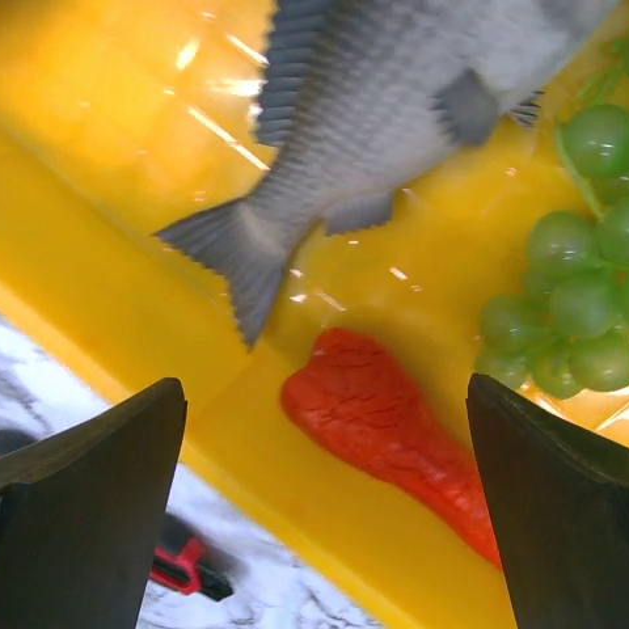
Q1. hand lined up w/ the grey fish at pixel column 381, row 85 to within 4 centimetres?
(A) No
(B) Yes
A1. A

Q2. How much more must the gripper move forward for its fingers to be level with the grey fish at pixel column 381, row 85?
(A) 5 centimetres
(B) 3 centimetres
A2. A

